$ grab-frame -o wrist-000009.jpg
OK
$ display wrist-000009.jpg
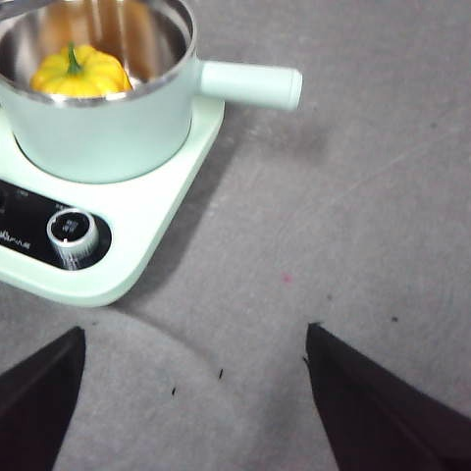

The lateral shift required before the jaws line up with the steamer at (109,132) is 2.3 inches to the left.
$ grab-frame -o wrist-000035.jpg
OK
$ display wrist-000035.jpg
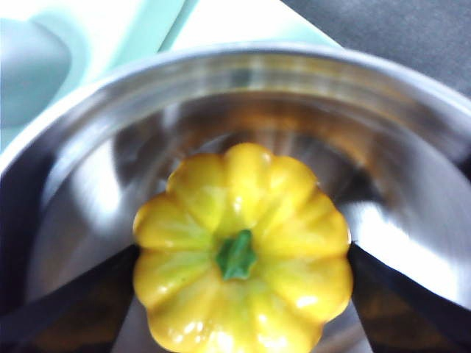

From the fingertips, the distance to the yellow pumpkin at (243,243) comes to 0.9 inches.
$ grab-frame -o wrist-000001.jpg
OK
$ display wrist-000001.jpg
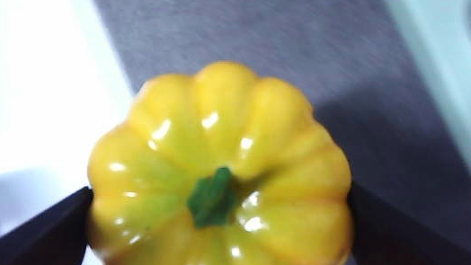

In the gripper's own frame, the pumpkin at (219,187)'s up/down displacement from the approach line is 0.6 inches up.
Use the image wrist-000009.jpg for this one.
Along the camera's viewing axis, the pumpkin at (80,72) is 13.6 inches out.
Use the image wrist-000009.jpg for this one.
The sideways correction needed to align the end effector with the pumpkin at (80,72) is 3.5 inches to the left.
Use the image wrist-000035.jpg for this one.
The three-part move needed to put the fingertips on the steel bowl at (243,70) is 0.0 inches to the left, 2.5 inches up and 0.8 inches forward.
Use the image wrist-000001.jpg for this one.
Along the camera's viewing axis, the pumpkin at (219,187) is 3.9 inches out.
